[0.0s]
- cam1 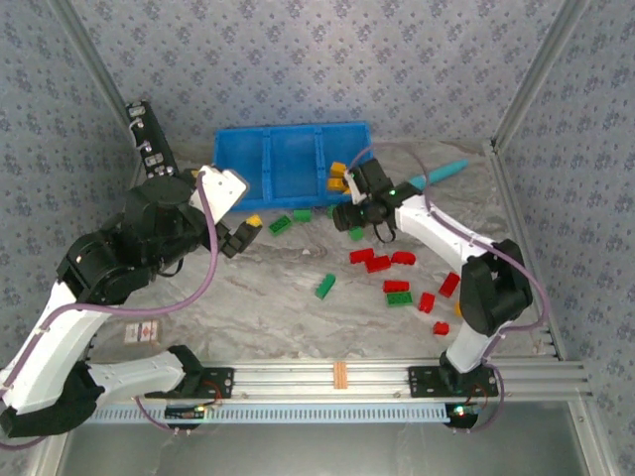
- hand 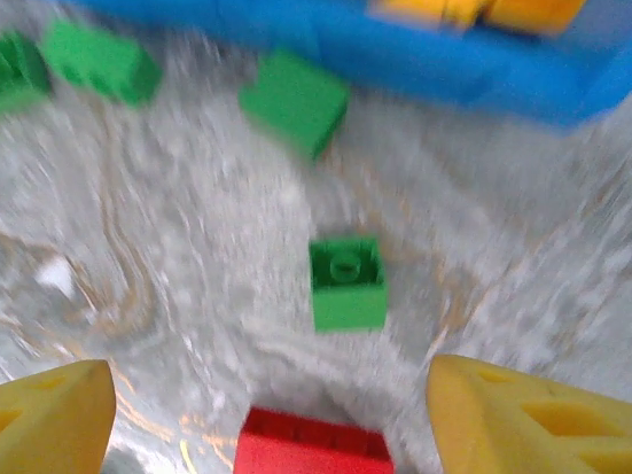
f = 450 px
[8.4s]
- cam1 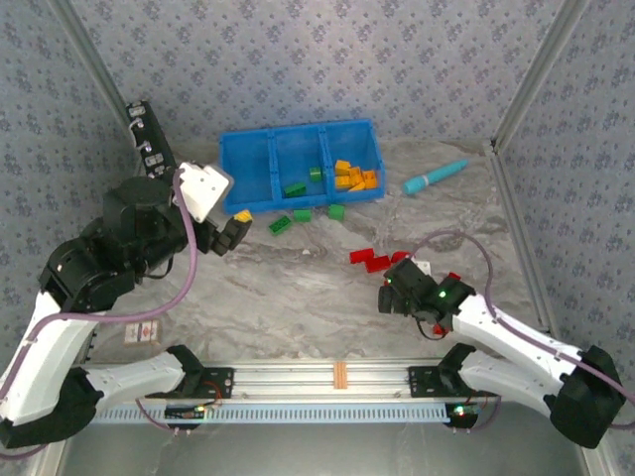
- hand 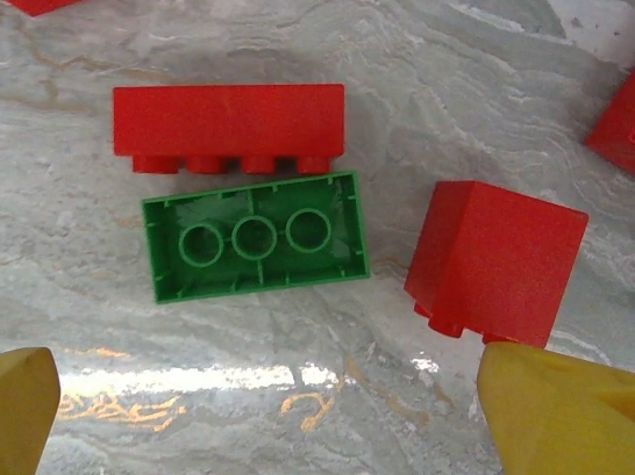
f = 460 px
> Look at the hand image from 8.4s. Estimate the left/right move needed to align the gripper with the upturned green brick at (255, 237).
Left: 4 millimetres.
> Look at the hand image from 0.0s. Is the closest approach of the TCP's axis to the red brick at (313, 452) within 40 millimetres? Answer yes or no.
No.
